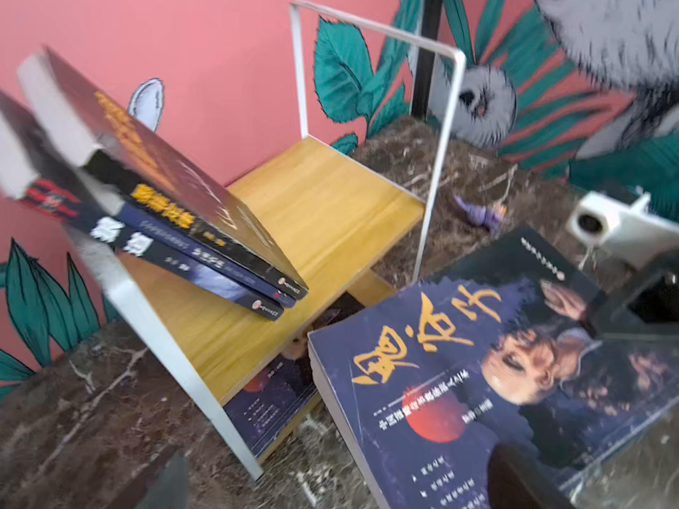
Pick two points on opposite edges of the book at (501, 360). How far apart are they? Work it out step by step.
True span ≈ 20.6 cm
Edges: (364, 476), (593, 285)
Apparent span = √((593 - 364)² + (476 - 285)²) = 298 px
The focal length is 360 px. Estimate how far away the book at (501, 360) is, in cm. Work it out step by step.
Depth = focal length × true span / apparent span = 360 × 20.6 / 298 = 24.9 cm
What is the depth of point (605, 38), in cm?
61.0
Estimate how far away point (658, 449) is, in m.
0.435
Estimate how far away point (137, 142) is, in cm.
23.1
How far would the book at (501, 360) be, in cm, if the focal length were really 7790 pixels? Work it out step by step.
Depth = focal length × true span / apparent span = 7790 × 20.6 / 298 = 538.5 cm
